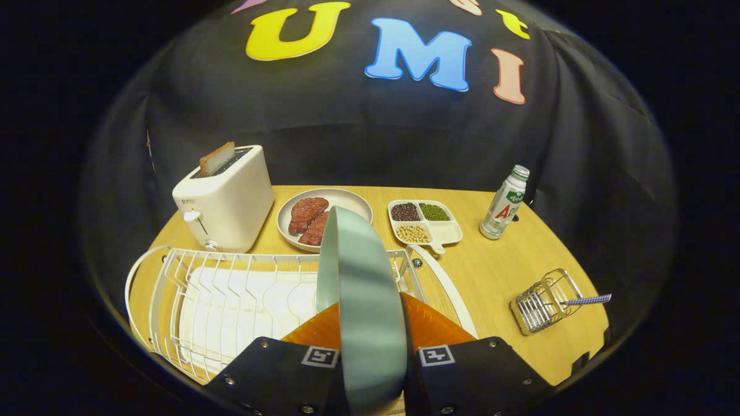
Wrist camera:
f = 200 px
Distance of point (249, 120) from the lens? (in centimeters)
50.2 cm.
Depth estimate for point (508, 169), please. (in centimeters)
72.0 cm.
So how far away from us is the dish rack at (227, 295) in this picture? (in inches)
9.4 in.
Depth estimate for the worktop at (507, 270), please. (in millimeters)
331 mm.
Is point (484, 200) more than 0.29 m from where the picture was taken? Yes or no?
Yes.
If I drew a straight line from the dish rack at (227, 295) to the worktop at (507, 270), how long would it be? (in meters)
0.524 m.
